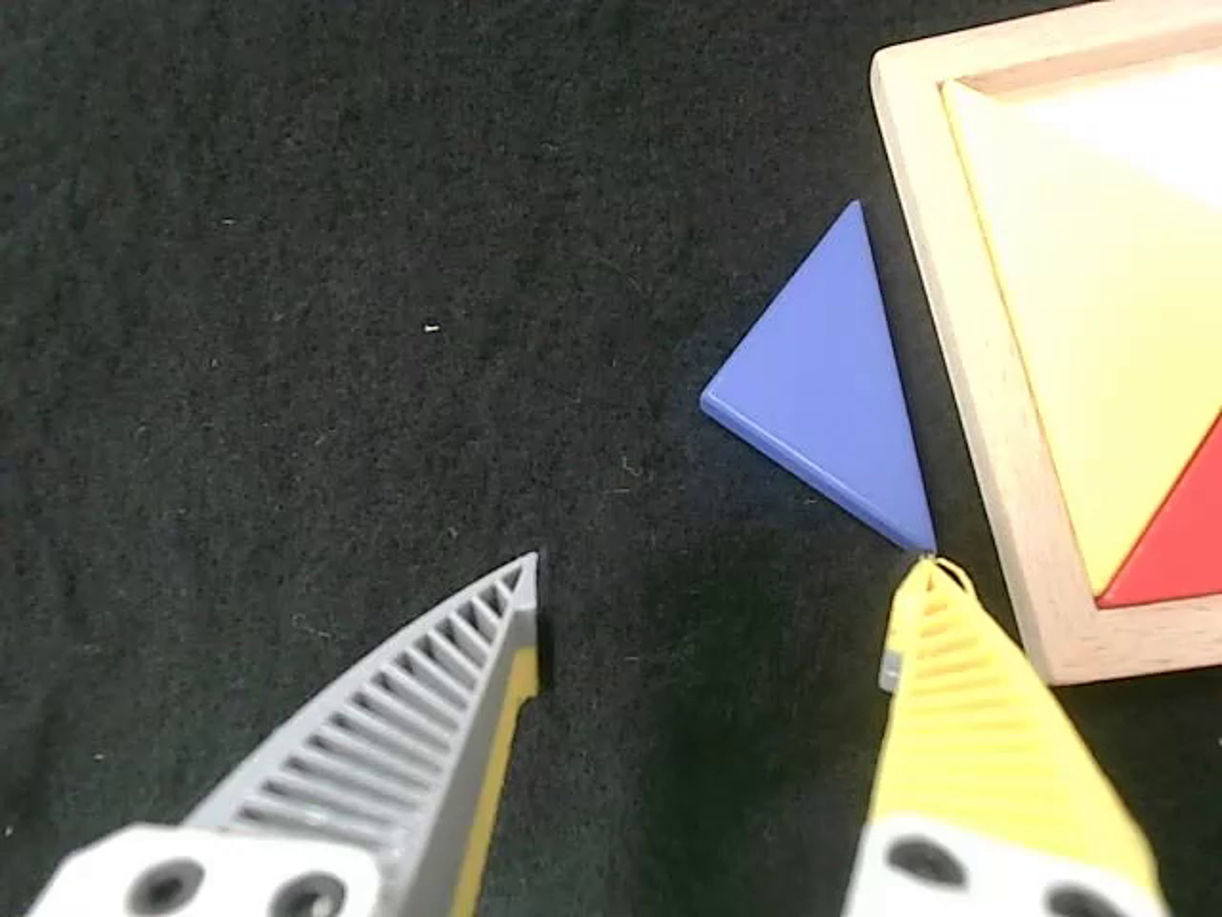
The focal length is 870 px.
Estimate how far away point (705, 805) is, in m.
0.139
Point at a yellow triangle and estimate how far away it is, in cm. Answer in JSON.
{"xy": [1104, 256], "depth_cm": 14.9}
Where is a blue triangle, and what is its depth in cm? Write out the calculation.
Position in the image: (808, 390)
Edges: (711, 416), (896, 374)
Apparent size = √((896 - 711)² + (416 - 374)²) = 190 px
Actual size ≈ 3.2 cm
Depth = focal length × actual size / apparent size = 870 × 3.2 / 190 = 14.7 cm
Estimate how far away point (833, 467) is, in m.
0.147
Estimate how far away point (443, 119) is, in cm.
18.4
